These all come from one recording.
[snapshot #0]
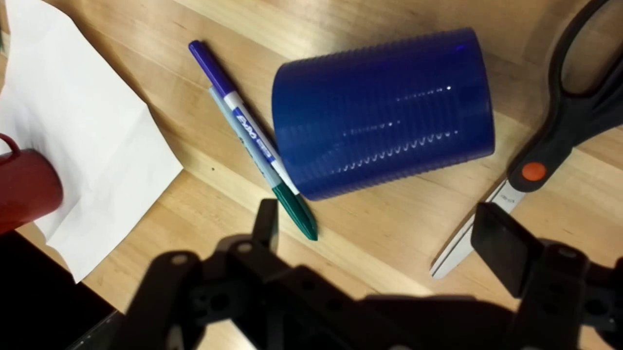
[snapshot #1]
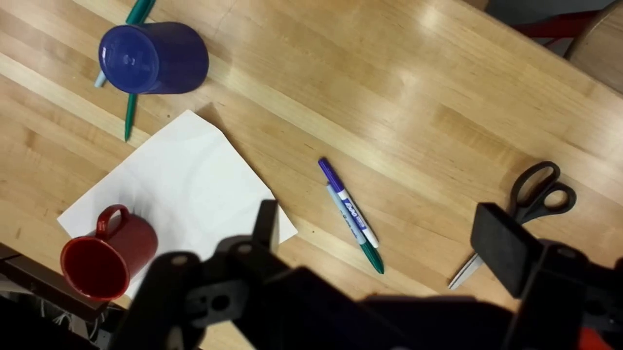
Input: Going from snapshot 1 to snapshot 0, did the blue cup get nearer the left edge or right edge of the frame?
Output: right edge
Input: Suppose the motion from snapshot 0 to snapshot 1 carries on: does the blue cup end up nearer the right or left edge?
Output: left
